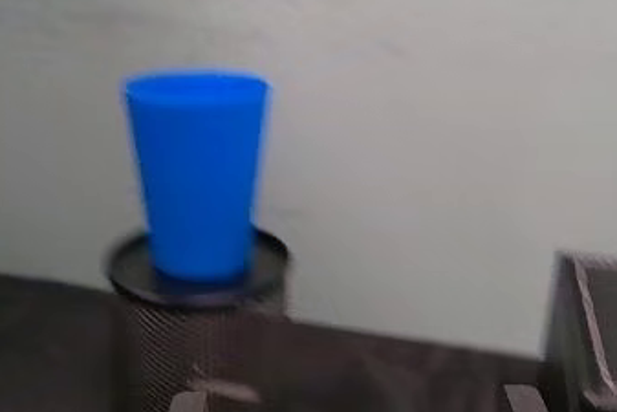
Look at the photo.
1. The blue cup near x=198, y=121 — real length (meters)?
0.096m
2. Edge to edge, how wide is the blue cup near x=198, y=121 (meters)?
0.049m
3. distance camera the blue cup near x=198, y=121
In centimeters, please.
28.1cm
